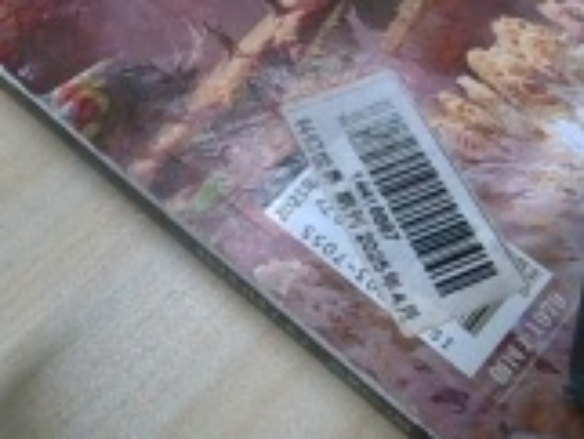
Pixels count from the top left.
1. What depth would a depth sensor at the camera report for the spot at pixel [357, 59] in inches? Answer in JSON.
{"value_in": 4.9}
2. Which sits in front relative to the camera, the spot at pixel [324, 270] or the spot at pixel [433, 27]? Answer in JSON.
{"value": "spot at pixel [324, 270]"}
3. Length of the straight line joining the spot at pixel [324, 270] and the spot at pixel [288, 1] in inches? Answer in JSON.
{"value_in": 1.9}
